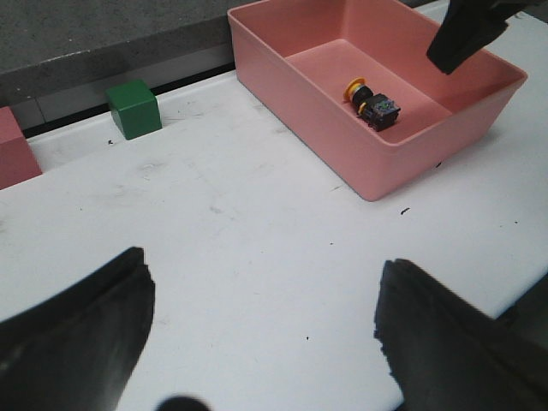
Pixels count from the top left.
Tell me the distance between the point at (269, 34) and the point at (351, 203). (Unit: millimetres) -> 291
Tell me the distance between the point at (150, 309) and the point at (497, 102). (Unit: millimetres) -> 500
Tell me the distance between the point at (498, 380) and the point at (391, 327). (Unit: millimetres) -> 37
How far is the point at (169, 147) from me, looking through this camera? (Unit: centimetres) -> 52.9
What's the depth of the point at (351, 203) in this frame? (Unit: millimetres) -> 487
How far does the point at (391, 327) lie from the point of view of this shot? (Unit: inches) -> 4.1
